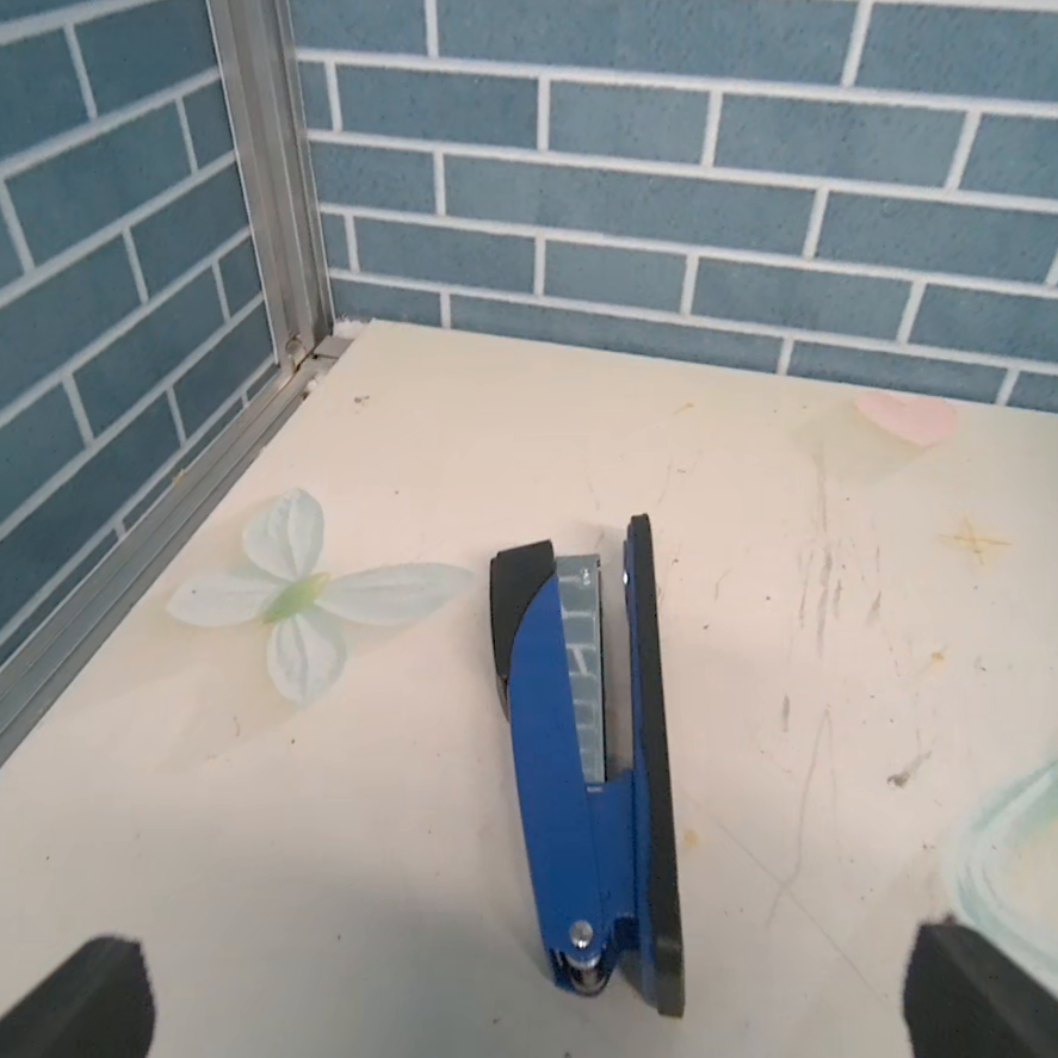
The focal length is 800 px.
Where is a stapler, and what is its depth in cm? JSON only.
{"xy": [595, 808], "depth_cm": 22.5}
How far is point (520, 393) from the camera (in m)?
0.437
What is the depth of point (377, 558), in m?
0.340
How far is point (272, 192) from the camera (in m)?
0.482
